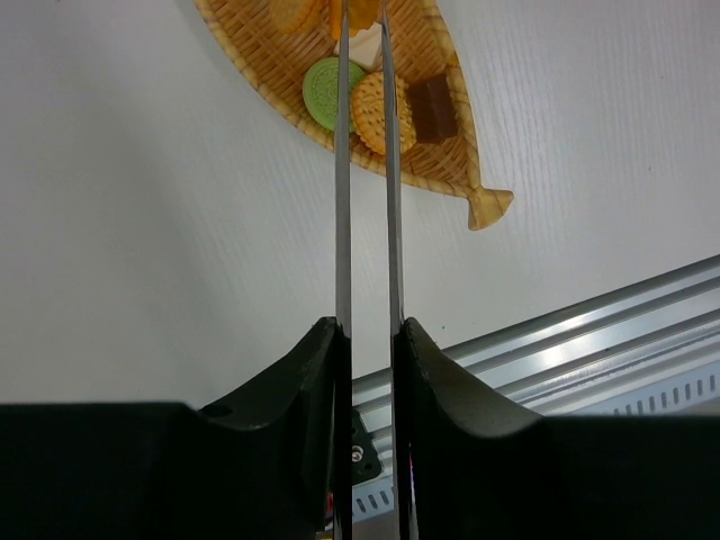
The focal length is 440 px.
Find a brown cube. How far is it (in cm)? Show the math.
Pixel: (430, 109)
Opposite edges: (426, 81), (439, 142)
Span in the image = sqrt((439 - 426)**2 + (142 - 81)**2) = 62 px
Actual span ~ 3.6 cm
Depth = focal length * actual span / span in the image = 440 * 3.6 / 62 = 25.5 cm
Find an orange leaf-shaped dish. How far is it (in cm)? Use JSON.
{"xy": [450, 169], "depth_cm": 26.5}
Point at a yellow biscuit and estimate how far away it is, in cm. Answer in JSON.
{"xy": [377, 113], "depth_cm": 25.1}
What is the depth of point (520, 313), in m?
0.34
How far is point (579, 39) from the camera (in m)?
0.28
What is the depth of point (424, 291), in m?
0.33
